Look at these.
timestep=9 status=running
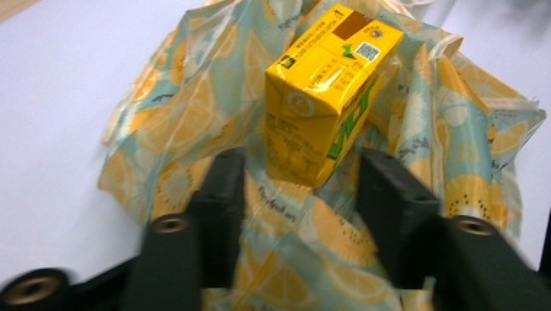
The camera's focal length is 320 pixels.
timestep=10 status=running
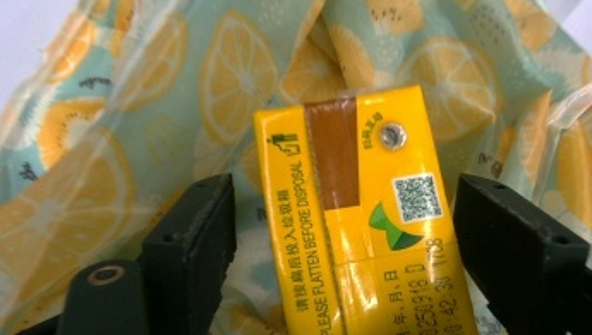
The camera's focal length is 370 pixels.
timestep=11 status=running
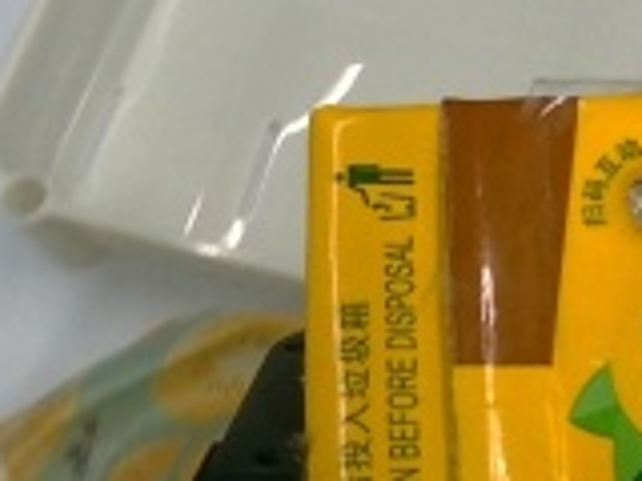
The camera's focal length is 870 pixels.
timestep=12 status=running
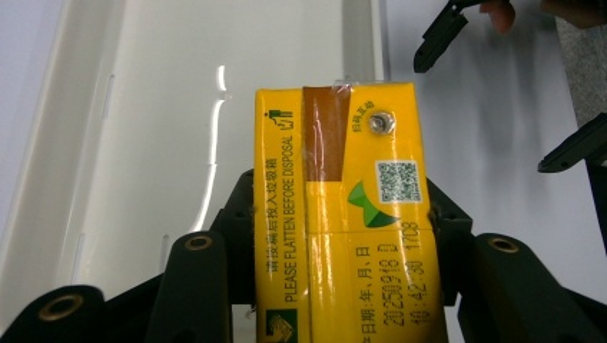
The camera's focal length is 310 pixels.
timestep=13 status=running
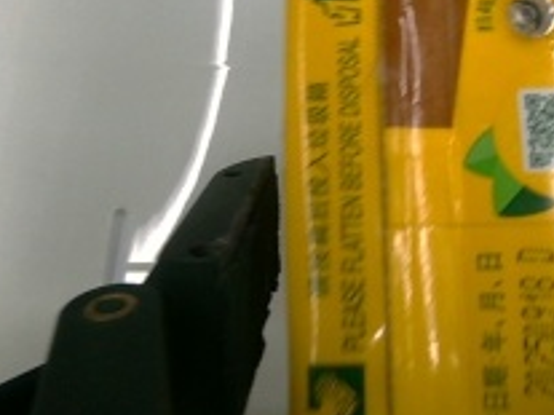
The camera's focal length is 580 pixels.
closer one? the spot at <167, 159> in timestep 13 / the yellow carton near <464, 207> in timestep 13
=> The yellow carton near <464, 207> in timestep 13
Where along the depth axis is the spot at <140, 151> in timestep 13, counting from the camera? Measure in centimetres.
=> 18.9 centimeters
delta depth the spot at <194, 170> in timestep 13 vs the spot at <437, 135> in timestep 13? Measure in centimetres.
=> 10.2 centimeters
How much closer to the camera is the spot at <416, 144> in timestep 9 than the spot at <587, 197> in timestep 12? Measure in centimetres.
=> 4.7 centimeters
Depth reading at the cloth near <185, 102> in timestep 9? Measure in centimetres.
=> 15.9 centimeters
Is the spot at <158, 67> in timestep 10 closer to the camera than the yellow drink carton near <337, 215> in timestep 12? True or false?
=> False
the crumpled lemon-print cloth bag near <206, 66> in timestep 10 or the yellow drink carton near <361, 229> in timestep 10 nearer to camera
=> The yellow drink carton
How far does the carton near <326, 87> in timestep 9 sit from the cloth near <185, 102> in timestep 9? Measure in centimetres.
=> 7.1 centimeters
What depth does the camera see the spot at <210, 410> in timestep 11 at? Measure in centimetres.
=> 20.1 centimeters
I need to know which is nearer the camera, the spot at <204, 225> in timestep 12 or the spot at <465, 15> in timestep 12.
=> The spot at <204, 225> in timestep 12
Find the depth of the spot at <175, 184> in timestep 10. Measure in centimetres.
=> 12.6 centimeters
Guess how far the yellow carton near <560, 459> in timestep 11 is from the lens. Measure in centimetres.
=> 7.2 centimeters
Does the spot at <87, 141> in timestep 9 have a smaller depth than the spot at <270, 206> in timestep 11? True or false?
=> True
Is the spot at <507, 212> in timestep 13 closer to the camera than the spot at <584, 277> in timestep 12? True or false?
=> True
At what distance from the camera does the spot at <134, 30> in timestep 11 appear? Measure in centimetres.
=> 32.4 centimeters
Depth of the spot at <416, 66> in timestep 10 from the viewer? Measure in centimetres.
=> 16.0 centimeters
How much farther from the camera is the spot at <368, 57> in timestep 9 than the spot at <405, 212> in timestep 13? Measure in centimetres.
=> 6.4 centimeters
